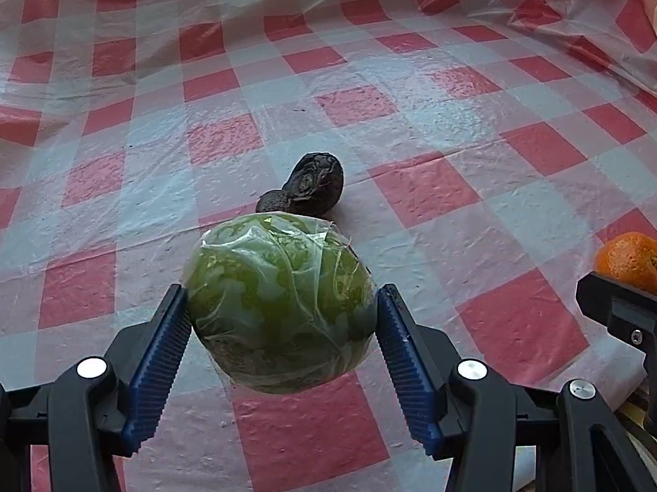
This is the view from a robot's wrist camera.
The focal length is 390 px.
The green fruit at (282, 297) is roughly 0.05 meters across.
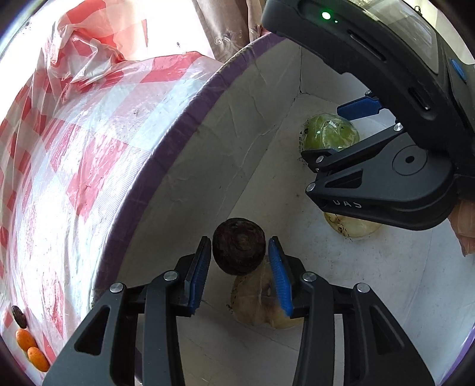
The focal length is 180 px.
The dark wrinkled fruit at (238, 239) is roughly 0.03 meters across.
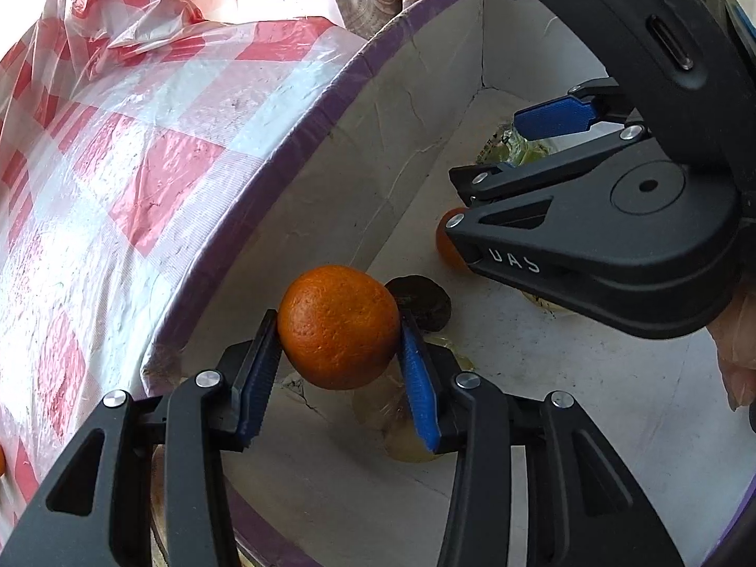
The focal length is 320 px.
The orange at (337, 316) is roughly 0.04 meters across.
